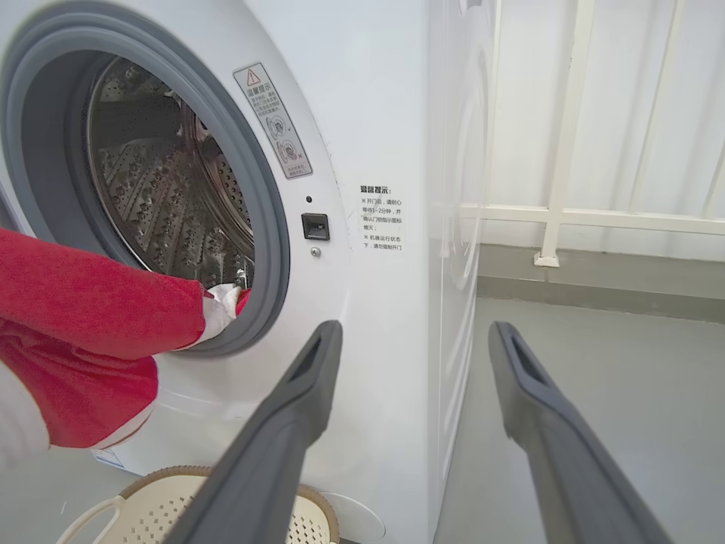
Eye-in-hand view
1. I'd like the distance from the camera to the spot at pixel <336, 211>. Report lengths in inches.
11.1
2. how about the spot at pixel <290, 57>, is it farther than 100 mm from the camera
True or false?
true
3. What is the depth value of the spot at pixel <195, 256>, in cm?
66.5
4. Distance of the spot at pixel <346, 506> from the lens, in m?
0.427
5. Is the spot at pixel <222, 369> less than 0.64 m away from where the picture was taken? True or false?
true
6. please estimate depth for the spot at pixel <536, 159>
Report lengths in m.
0.916
